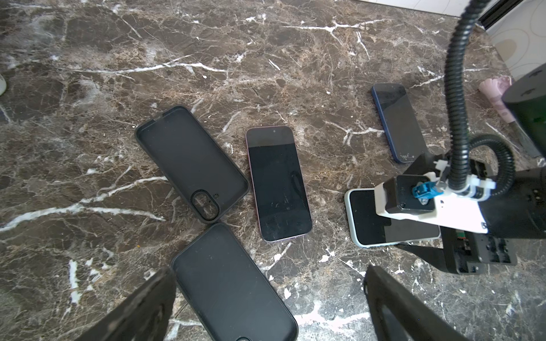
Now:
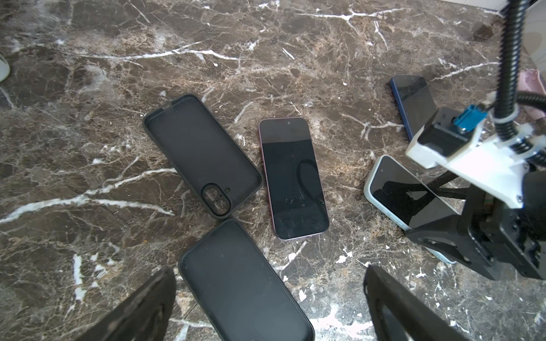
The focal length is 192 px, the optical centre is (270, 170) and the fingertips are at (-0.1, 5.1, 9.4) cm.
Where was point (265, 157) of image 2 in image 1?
[251, 163]
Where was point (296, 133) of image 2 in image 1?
[281, 140]
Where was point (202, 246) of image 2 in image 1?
[192, 249]
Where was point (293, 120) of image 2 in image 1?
[278, 128]
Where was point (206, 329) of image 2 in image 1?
[196, 327]
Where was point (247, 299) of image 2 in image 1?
[234, 298]
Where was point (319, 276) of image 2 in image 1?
[303, 275]
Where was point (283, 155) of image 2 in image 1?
[269, 162]
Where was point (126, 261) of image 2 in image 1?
[120, 265]
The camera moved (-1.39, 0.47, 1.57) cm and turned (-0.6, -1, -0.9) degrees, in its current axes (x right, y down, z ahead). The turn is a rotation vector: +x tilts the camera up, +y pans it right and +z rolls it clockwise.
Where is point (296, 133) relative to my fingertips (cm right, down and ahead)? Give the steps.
Same point in image 1: (281, 140)
Lens distortion: small
Without the rotation = (281, 140) rotated by (0.6, 1, 0.9) degrees = (285, 138)
Shift in x = 285 - 296 = -11 px
Pixels from centre = 285 - 270 = 15 px
Depth = (focal length * move right - pixels from centre * move ahead) / shift = (192 * (-1.39) - 15 * 1.57) / (-11) = (-266.88 - 23.55) / (-11) = -290.43 / (-11) = 26.4 cm
Right of the camera ~ 3.6 cm
Down from the camera ~ -4.8 cm
From the fingertips = (right, down, depth) - fingertips = (3.6, -4.8, 26.4) - (-0.1, 5.1, 9.4) = (3.7, -9.9, 17.0) cm
Between the fingers? no
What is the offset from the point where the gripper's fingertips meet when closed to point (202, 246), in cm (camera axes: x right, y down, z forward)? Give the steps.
Same point in image 1: (192, 249)
Lens distortion: small
Without the rotation = (192, 249) rotated by (0.6, 1, 0.9) degrees = (195, 245)
Shift in x = 195 - 202 = -7 px, too small to triangulate
Depth ~ 20.6 cm
Right of the camera ~ -7.3 cm
Down from the camera ~ 7.7 cm
From the fingertips = (right, down, depth) - fingertips = (-7.3, 7.7, 20.6) - (-0.1, 5.1, 9.4) = (-7.2, 2.6, 11.2) cm
Between the fingers? no
